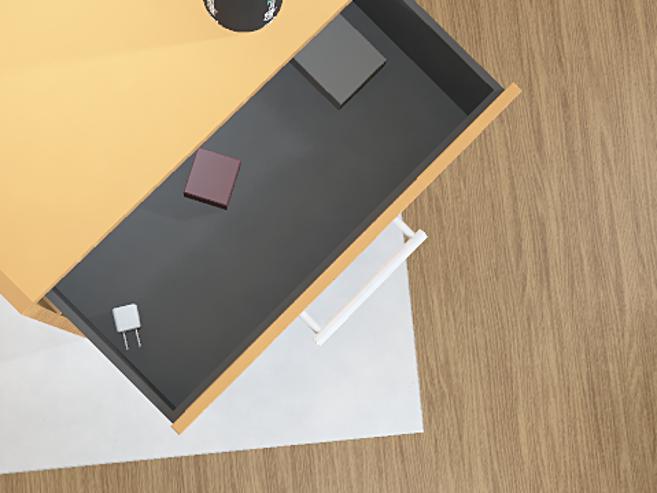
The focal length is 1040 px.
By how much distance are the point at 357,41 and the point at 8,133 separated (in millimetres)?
373

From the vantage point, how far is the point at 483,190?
214.2 cm

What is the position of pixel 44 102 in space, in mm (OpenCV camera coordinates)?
(-254, -129, 928)

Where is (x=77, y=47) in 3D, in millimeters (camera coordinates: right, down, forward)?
(-226, -179, 938)

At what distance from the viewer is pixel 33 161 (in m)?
0.92

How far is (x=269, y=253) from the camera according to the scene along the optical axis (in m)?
1.07

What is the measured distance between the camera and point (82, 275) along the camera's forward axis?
3.448 ft

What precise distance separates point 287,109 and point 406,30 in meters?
0.15

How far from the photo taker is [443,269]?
2.11m

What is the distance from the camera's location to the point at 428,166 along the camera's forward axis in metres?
0.97

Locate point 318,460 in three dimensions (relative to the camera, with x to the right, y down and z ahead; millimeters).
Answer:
(-19, 421, 2033)

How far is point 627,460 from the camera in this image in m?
2.10

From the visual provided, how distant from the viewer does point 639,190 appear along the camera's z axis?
2.18 metres

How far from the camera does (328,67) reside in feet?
3.55
